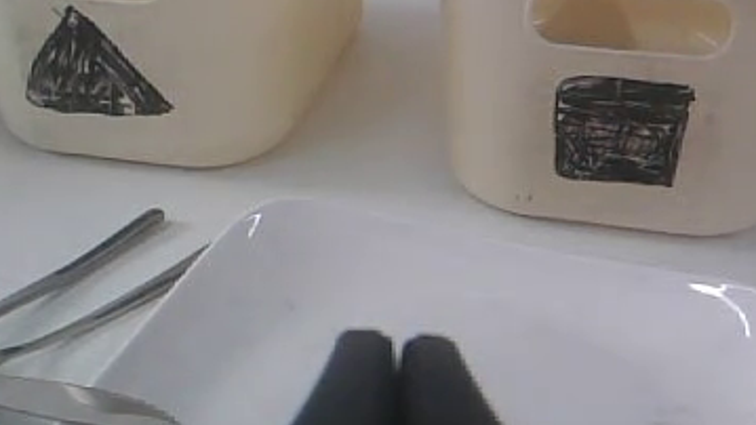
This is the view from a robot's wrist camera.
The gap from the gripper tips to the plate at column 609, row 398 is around 26.3 centimeters.
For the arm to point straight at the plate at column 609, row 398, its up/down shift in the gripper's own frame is 14.4 centimeters down.
